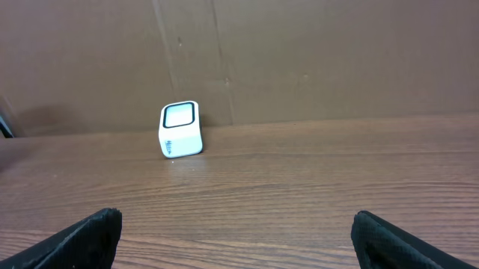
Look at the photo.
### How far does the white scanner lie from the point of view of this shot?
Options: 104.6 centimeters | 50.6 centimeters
50.6 centimeters

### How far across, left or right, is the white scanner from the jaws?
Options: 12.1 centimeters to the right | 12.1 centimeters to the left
12.1 centimeters to the left

